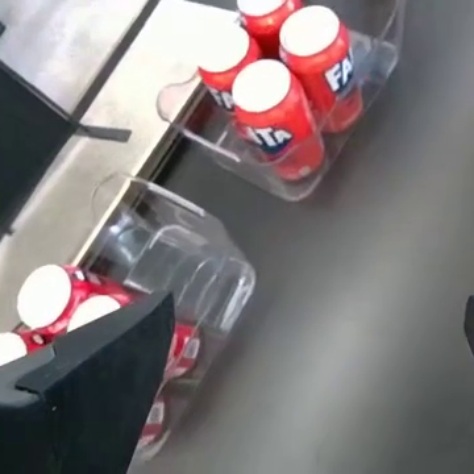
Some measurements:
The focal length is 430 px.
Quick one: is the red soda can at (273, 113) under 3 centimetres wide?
no
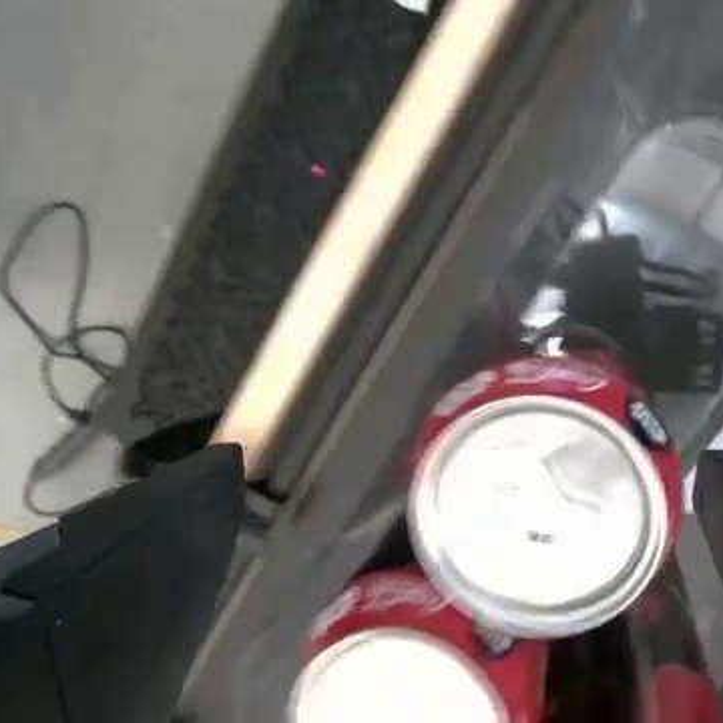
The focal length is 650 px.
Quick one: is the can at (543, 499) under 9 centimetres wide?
yes
